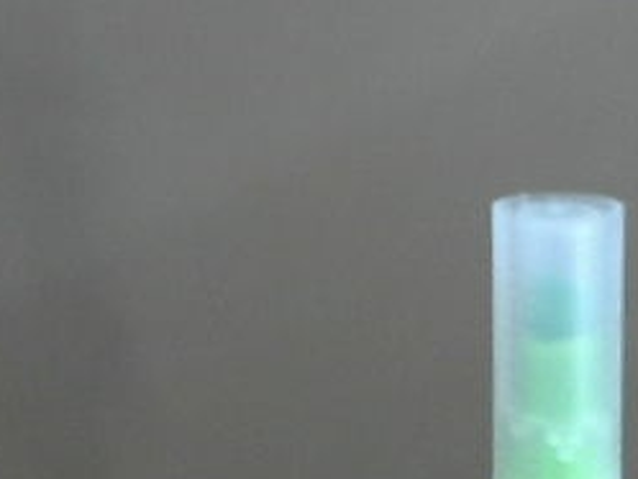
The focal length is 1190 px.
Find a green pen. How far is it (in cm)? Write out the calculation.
Pixel: (557, 242)
Opposite edges: (495, 452), (618, 452)
Span in the image = 618 - 495 = 123 px
Real span ≈ 1.5 cm
Depth = focal length * real span / span in the image = 1190 * 1.5 / 123 = 14.5 cm
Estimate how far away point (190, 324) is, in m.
0.248
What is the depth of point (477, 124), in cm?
24.7
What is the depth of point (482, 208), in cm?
24.9
